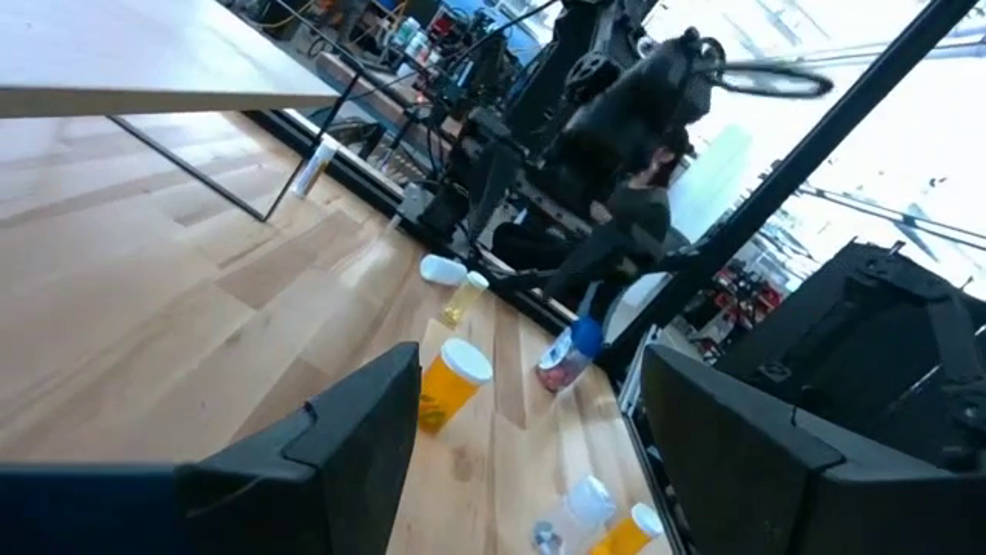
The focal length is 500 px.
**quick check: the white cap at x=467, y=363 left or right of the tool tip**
Left.

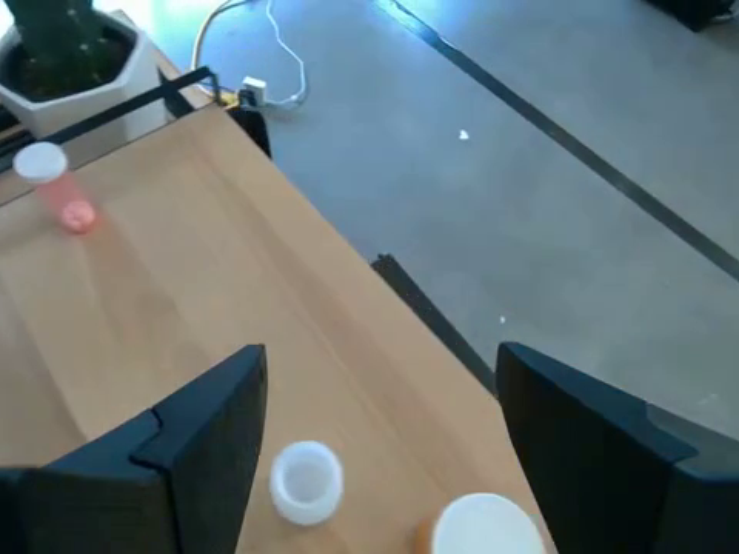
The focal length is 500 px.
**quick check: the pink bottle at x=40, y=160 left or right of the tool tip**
Left.

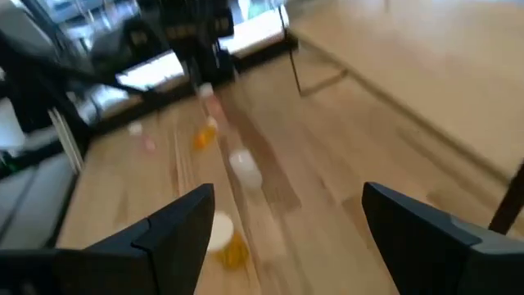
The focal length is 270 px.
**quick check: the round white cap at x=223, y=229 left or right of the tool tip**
Left.

